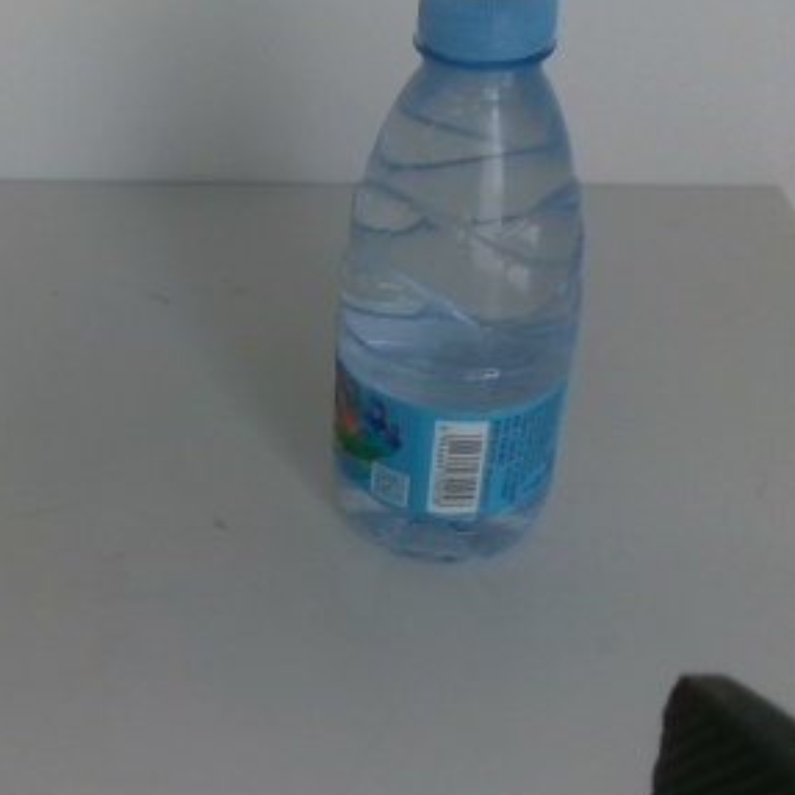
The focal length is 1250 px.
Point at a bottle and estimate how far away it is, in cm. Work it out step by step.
Location: (463, 258)
Endpoints: (344, 253), (579, 264)
Apparent span = √((579 − 344)² + (264 − 253)²) = 235 px
Physical span ≈ 5.8 cm
Depth = focal length × physical span / apparent span = 1250 × 5.8 / 235 = 30.9 cm
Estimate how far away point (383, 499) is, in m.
0.34
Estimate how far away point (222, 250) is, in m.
0.51
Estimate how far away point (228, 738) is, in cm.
31.9
